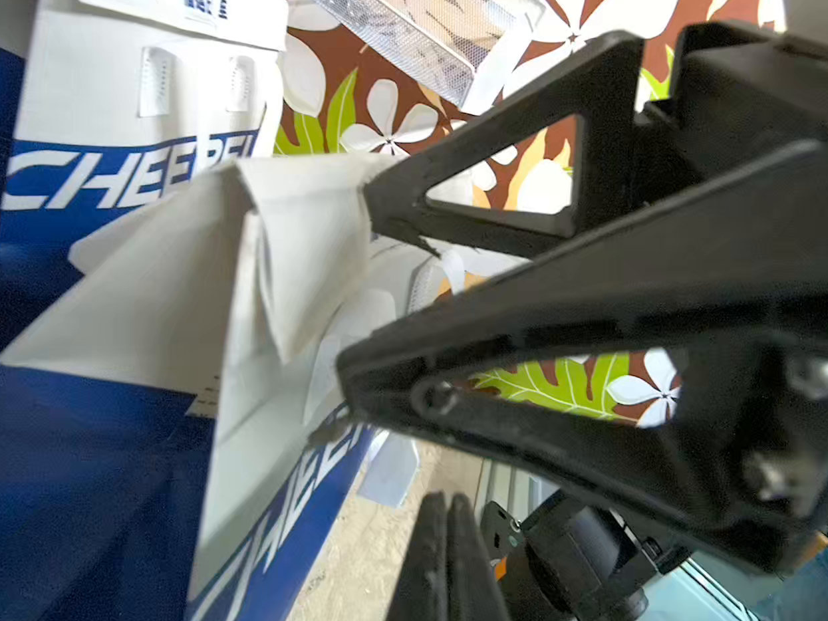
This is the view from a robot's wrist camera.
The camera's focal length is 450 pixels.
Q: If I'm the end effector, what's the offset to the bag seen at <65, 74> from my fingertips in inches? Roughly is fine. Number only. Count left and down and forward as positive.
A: [6, -3, 5]
